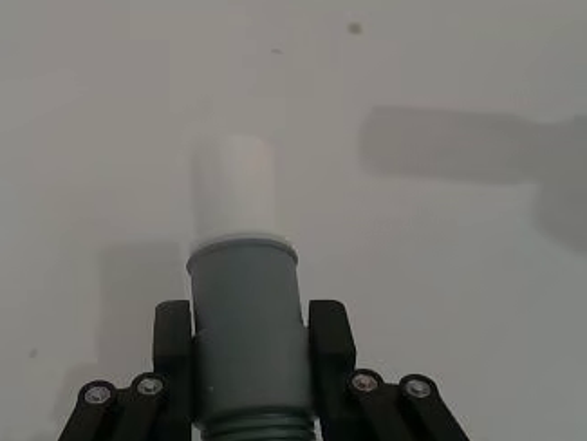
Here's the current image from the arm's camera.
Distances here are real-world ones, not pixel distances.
Operator: Measure the spot at pixel [154, 163] to the spot at pixel [210, 26], straight line.
Robot: roughly 0.061 m
Operator: Camera distance of the spot at pixel [217, 394]?
Robot: roughly 0.139 m
Operator: What distance is the spot at pixel [210, 26] from the camera at?
Robot: roughly 0.243 m
